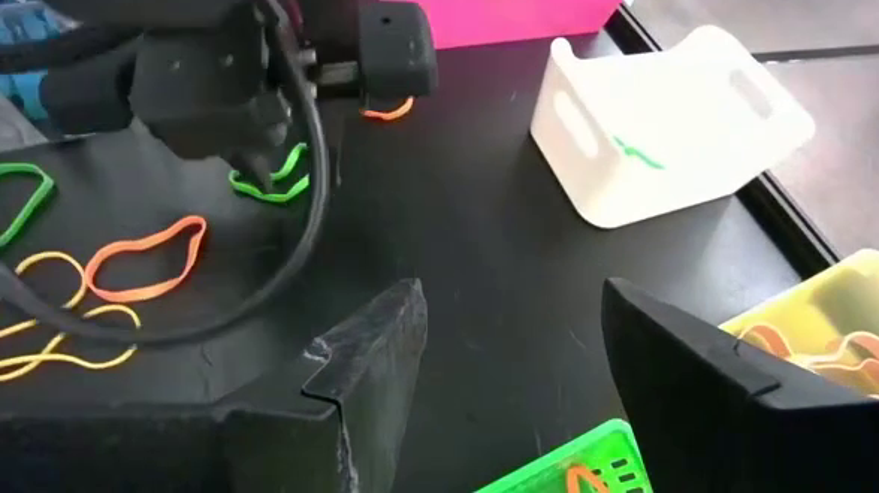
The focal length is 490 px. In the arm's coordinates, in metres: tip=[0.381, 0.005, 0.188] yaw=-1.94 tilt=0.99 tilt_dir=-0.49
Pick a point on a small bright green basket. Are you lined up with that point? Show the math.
Small bright green basket: pixel (603, 450)
Where the gripper would land if it went straight down: (432, 456)
Gap right in the picture ≈ 0.082 m
Gap up in the picture ≈ -0.001 m
Picture right, in the arm's axes = (cos(yaw), sin(yaw)) = (cos(-1.94), sin(-1.94)) = (-0.361, -0.933)
Picture up, in the arm's axes = (-sin(yaw), cos(yaw)) = (0.933, -0.361)
Move = gap right * picture right + gap up * picture up = 0.082 * (-0.361, -0.933) + (-0.001) * (0.933, -0.361) = (-0.031, -0.076) m
New position = tip + move = (0.381, 0.005) + (-0.031, -0.076) = (0.350, -0.071) m
Distance to move = sqrt((-0.031)^2 + (-0.076)^2) = 0.082 m
Lined up (within 0.02 m)? 0.082 >= 0.02, so no
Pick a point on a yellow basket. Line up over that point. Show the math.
Yellow basket: pixel (861, 296)
Where the gripper would land if it went straight down: (432, 456)
Gap right in the picture ≈ 0.302 m
Gap up in the picture ≈ 0.109 m
Picture right, in the arm's axes = (cos(yaw), sin(yaw)) = (cos(-1.94), sin(-1.94)) = (-0.361, -0.933)
Picture up, in the arm's axes = (-sin(yaw), cos(yaw)) = (0.933, -0.361)
Move = gap right * picture right + gap up * picture up = 0.302 * (-0.361, -0.933) + 0.109 * (0.933, -0.361) = (-0.007, -0.321) m
New position = tip + move = (0.381, 0.005) + (-0.007, -0.321) = (0.374, -0.316) m
Distance to move = sqrt((-0.007)^2 + (-0.321)^2) = 0.321 m
Lined up before the move (within 0.02 m)? 0.321 >= 0.02, so no
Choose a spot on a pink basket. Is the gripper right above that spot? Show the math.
Pink basket: pixel (562, 6)
Where the gripper would land if it went straight down: (432, 456)
Gap right in the picture ≈ 0.102 m
Gap up in the picture ≈ 0.399 m
Picture right, in the arm's axes = (cos(yaw), sin(yaw)) = (cos(-1.94), sin(-1.94)) = (-0.361, -0.933)
Picture up, in the arm's axes = (-sin(yaw), cos(yaw)) = (0.933, -0.361)
Move = gap right * picture right + gap up * picture up = 0.102 * (-0.361, -0.933) + 0.399 * (0.933, -0.361) = (0.335, -0.239) m
New position = tip + move = (0.381, 0.005) + (0.335, -0.239) = (0.716, -0.234) m
Distance to move = sqrt(0.335^2 + (-0.239)^2) = 0.412 m
Lined up (within 0.02 m)? 0.412 >= 0.02, so no
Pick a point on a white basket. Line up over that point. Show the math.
White basket: pixel (662, 126)
Where the gripper would land if it went straight down: (432, 456)
Gap right in the picture ≈ 0.200 m
Gap up in the picture ≈ 0.289 m
Picture right, in the arm's axes = (cos(yaw), sin(yaw)) = (cos(-1.94), sin(-1.94)) = (-0.361, -0.933)
Picture up, in the arm's axes = (-sin(yaw), cos(yaw)) = (0.933, -0.361)
Move = gap right * picture right + gap up * picture up = 0.200 * (-0.361, -0.933) + 0.289 * (0.933, -0.361) = (0.197, -0.291) m
New position = tip + move = (0.381, 0.005) + (0.197, -0.291) = (0.578, -0.286) m
Distance to move = sqrt(0.197^2 + (-0.291)^2) = 0.351 m
Lined up before the move (within 0.02 m)? 0.351 >= 0.02, so no
